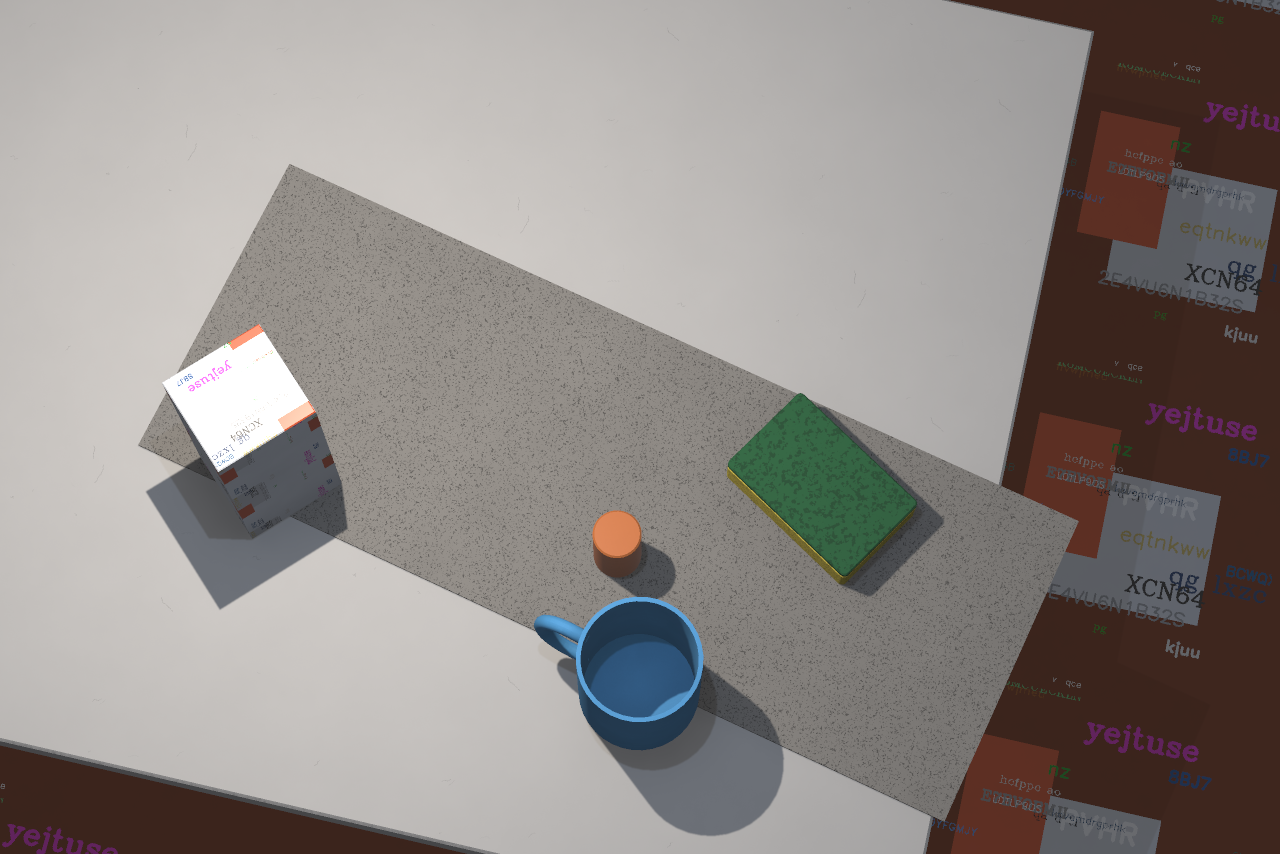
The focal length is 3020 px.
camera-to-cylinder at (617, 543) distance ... 6.7 ft
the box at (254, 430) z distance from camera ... 6.3 ft
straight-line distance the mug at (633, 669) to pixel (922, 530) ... 0.7 ft
